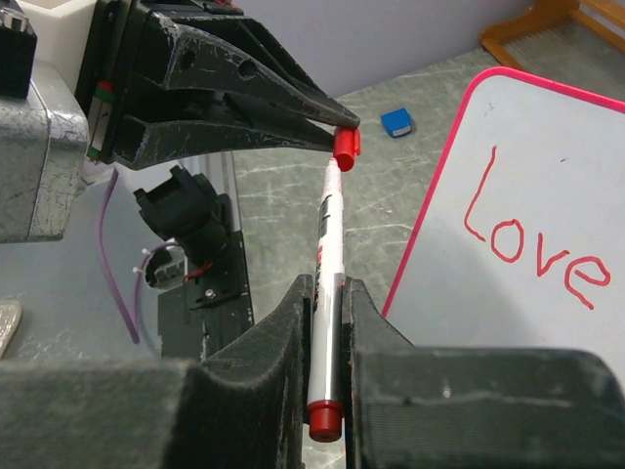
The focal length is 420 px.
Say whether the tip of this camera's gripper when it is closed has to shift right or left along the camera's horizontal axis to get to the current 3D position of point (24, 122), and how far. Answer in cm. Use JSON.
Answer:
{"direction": "left", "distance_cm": 7.6}

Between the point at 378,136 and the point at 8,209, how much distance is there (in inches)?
24.46

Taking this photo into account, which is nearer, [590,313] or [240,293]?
[590,313]

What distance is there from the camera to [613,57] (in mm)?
648

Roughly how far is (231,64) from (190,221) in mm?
380

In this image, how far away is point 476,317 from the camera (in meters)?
0.33

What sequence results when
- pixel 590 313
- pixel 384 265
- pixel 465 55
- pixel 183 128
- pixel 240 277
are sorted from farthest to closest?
1. pixel 465 55
2. pixel 240 277
3. pixel 384 265
4. pixel 590 313
5. pixel 183 128

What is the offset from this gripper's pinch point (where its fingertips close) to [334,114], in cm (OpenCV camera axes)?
(0.3, -7.9, 6.6)

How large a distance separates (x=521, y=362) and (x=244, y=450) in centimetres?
3.4

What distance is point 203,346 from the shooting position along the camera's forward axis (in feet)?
1.72

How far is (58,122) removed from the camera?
111 millimetres

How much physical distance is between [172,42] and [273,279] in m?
0.44

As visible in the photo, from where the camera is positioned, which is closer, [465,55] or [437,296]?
[437,296]

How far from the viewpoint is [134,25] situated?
0.15 metres

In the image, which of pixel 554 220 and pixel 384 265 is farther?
pixel 384 265

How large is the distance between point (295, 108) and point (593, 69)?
2.211 ft

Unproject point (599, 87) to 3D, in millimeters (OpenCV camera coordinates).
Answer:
(448, -230, 617)

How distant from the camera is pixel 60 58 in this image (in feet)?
0.46

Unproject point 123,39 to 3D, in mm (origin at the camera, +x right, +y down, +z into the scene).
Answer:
(-64, -66, 150)

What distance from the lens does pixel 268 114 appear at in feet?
0.67

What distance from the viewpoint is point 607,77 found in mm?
623

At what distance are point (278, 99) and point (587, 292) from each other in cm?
23.1

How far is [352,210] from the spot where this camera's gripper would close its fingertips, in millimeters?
460

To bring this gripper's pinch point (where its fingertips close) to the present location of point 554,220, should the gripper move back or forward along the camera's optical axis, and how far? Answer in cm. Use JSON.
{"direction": "forward", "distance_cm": 12.5}

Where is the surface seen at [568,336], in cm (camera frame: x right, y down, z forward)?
(17.6, 7.0, 27.4)

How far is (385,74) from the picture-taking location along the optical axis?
0.79 meters

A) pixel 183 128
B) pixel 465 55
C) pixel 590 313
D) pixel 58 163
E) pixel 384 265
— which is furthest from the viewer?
pixel 465 55
